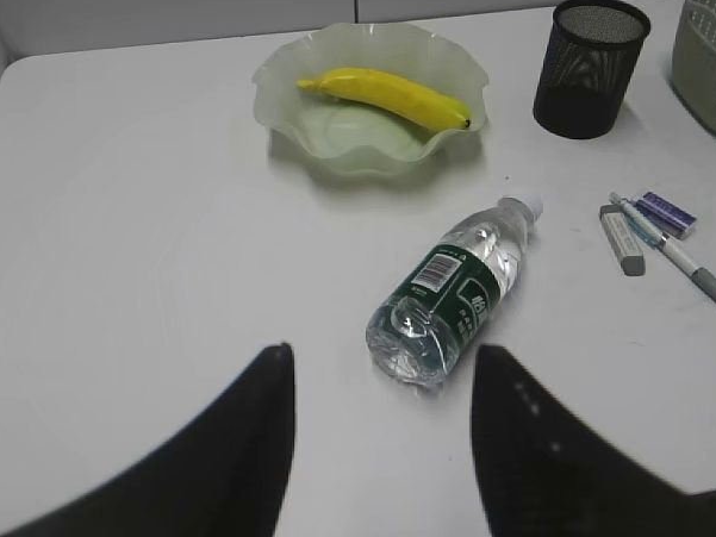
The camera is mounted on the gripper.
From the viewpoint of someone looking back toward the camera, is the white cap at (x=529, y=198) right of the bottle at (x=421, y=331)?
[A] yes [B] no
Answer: B
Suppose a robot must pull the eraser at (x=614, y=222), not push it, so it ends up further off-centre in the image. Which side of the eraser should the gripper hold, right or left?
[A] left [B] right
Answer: B
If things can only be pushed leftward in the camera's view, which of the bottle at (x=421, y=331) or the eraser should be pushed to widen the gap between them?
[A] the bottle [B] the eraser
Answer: A
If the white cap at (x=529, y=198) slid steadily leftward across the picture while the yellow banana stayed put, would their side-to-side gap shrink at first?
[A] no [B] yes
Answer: B
